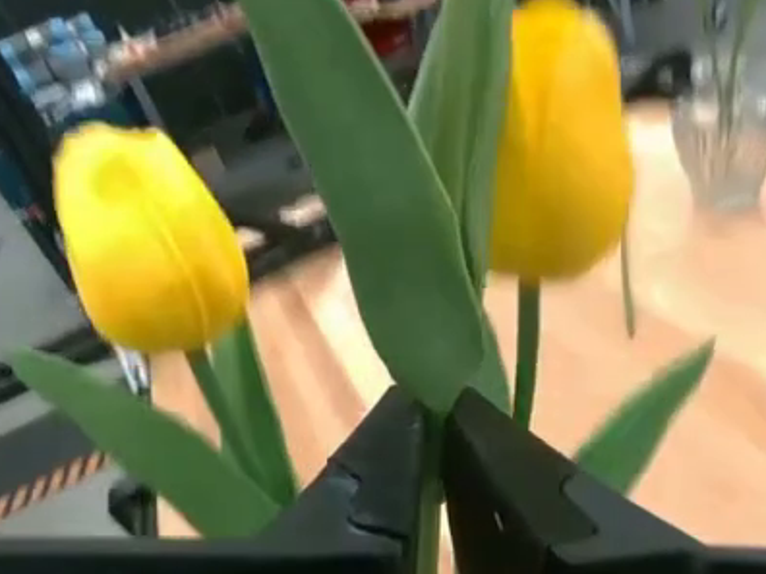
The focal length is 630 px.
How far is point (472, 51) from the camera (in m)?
0.097
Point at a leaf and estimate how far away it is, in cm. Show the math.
Location: (345, 118)
Opposite edges: (315, 183), (419, 140)
Size in pixels = sqrt((419 - 315)**2 + (183 - 140)**2) = 113 px
Real size ~ 1.6 cm
Depth = focal length * real size / size in pixels = 630 * 1.6 / 113 = 8.9 cm
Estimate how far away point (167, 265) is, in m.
0.112
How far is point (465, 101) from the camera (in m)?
0.099
